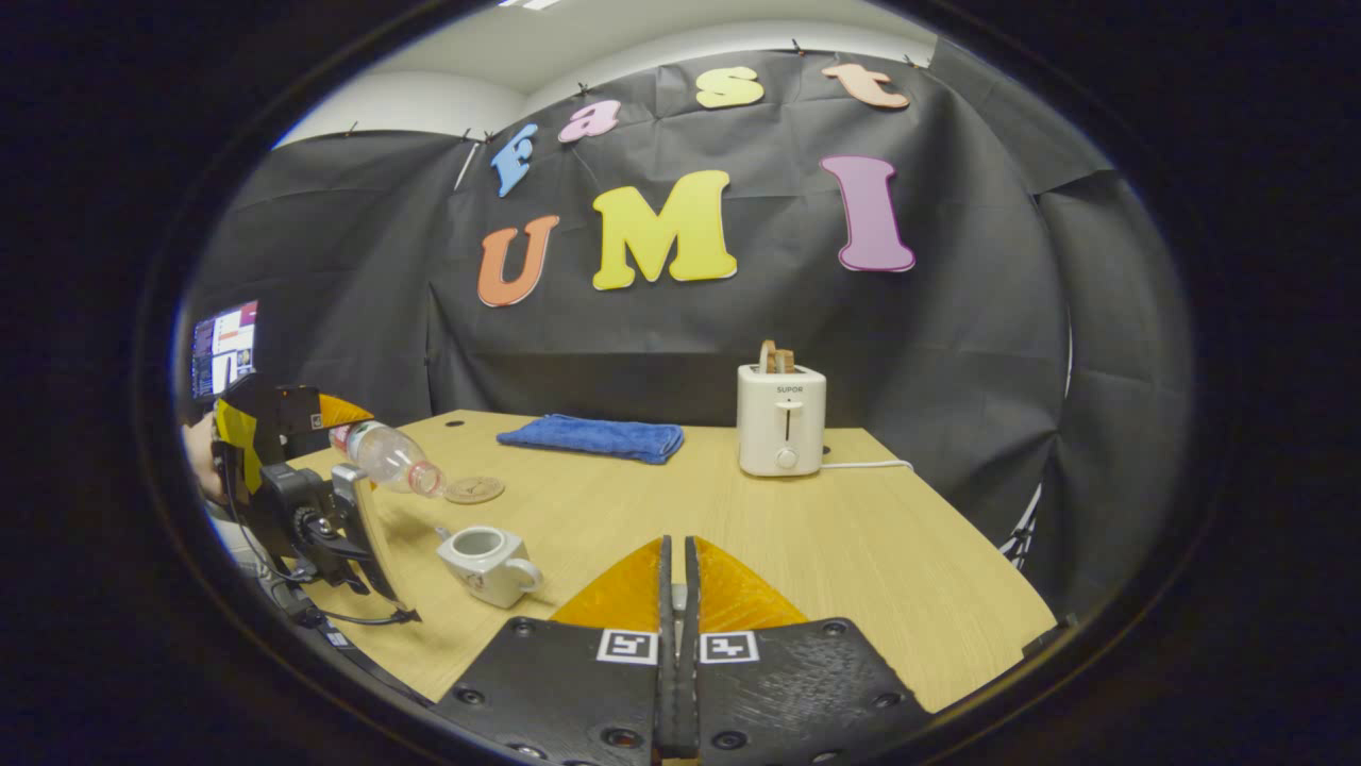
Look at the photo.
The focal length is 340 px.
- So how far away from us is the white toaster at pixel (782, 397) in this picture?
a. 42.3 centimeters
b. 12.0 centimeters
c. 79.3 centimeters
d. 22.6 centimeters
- a
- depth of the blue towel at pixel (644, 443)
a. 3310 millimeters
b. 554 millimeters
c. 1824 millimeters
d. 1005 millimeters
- b
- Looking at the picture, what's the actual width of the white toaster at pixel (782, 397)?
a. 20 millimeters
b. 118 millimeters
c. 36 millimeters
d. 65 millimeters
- b
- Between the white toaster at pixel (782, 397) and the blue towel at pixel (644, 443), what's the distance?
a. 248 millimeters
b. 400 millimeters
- a
